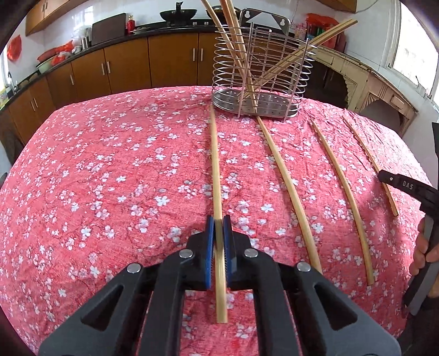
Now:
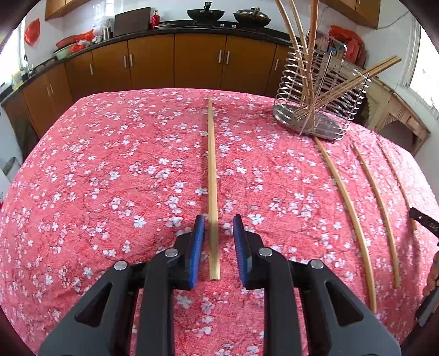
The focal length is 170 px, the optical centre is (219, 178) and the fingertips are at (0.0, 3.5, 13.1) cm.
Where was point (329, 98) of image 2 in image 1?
[270, 74]
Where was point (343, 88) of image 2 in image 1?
[286, 62]
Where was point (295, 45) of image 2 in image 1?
[219, 28]
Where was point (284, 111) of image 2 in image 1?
[221, 96]
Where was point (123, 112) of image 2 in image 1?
[82, 120]
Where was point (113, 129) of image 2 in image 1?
[72, 136]
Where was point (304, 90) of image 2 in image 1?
[240, 71]
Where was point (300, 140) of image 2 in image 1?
[238, 122]
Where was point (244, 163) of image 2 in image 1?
[166, 150]
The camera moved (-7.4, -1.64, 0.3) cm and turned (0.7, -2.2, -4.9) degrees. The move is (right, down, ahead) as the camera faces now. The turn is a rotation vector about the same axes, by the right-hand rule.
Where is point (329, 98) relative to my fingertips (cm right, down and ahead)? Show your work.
Same point in image 1: (270, 74)
Lens distortion: too large to triangulate
Estimated depth ~ 19.5 cm
Right of the camera ~ 16.8 cm
Down from the camera ~ -12.0 cm
Offset = (right, down, depth) - fingertips = (16.8, -12.0, 19.5) - (0.0, 3.5, 13.1) = (16.8, -15.5, 6.4) cm
If I closed now, would that point be between the fingertips? no
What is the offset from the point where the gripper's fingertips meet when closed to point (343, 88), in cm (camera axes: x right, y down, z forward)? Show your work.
Same point in image 1: (286, 62)
Lens distortion: too large to triangulate
Estimated depth ~ 17.9 cm
Right of the camera ~ 19.1 cm
Down from the camera ~ -13.8 cm
Offset = (right, down, depth) - fingertips = (19.1, -13.8, 17.9) - (0.0, 3.5, 13.1) = (19.1, -17.3, 4.8) cm
If I closed now, would that point be between the fingertips? no
